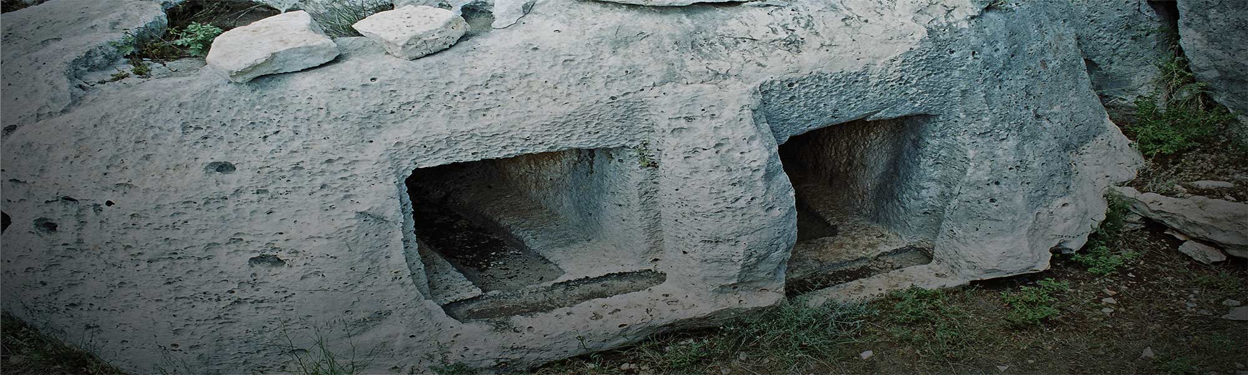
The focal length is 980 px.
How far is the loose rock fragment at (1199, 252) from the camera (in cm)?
435.5
